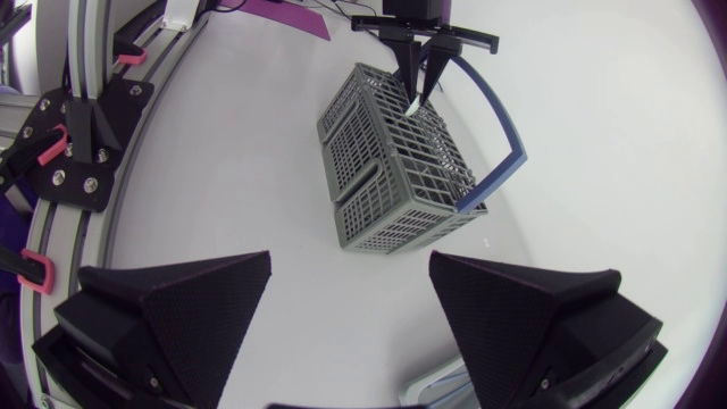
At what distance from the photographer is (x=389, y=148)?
23.7 cm

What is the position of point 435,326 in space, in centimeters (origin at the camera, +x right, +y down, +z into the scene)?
(11.1, 18.2, 30.1)

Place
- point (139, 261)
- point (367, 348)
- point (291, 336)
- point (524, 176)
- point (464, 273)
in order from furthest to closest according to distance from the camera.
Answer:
point (524, 176) → point (367, 348) → point (291, 336) → point (139, 261) → point (464, 273)

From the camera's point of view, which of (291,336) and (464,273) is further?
(291,336)

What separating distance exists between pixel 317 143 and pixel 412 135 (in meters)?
0.15

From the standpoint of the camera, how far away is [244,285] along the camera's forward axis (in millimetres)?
78

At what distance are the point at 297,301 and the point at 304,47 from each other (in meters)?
0.54

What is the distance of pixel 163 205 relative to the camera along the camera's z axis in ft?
0.65

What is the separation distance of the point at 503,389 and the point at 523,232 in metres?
0.79

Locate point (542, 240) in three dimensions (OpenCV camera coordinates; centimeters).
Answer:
(56.0, 14.5, 60.6)

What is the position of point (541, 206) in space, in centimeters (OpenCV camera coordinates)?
(56.3, 4.4, 62.6)

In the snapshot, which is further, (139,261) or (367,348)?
(367,348)

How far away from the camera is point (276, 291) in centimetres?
22.3

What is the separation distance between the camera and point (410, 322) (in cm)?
28.4

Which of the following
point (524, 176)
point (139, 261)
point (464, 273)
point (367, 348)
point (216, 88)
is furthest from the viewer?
point (524, 176)

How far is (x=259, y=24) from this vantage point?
1.603 feet

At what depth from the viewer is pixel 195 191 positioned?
0.743ft

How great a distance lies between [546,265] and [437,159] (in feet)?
2.01

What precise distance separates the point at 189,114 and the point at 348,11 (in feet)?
3.45

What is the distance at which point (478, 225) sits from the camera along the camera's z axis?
1.718 feet

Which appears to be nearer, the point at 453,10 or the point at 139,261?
the point at 139,261

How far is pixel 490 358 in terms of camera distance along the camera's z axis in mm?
55

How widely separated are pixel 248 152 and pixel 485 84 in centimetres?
27.8
